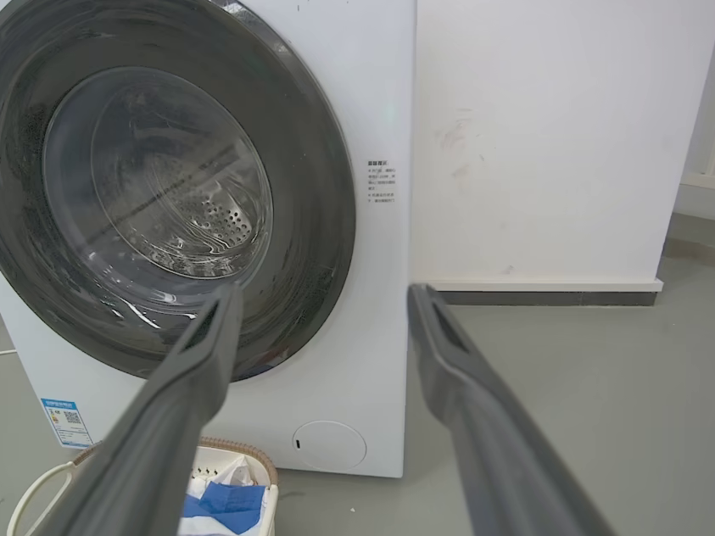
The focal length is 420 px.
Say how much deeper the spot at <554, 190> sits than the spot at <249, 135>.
62.2 cm

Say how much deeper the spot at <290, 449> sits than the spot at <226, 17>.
28.4 cm

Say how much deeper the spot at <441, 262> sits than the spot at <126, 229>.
60.4 cm

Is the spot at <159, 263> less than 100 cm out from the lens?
yes

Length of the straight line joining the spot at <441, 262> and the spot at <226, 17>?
88.4 cm

